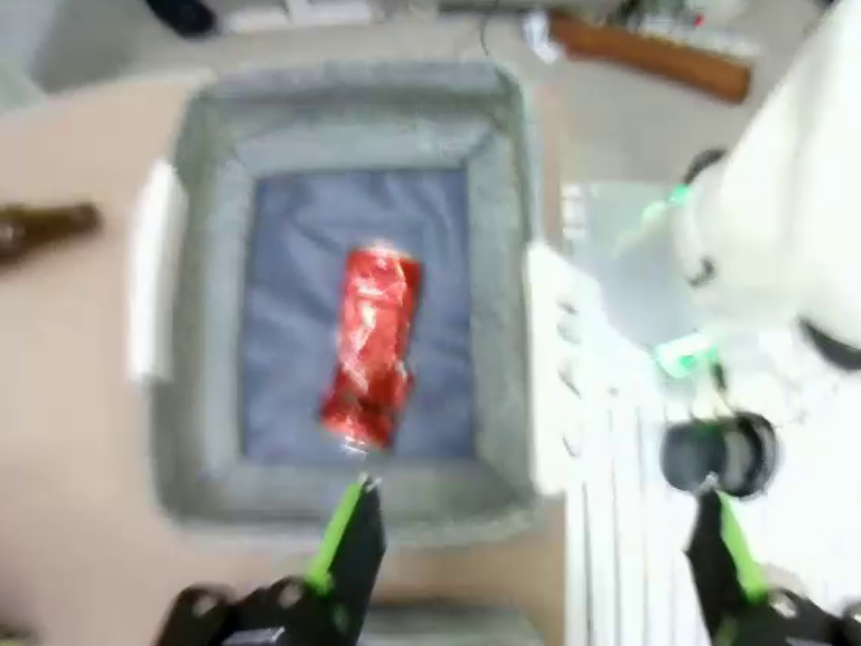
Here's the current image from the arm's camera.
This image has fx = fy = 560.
[request] Width of the red can please.
[reply] ~42 mm.
[request] Give me the range from the camera to the red can.
[reply] ~336 mm.
[request] Calculate the distance from the basket seen at (347, 93) to the red can seen at (372, 347).
[reply] ~168 mm.
[request] Okay, and how long is the red can?
[reply] ~125 mm.
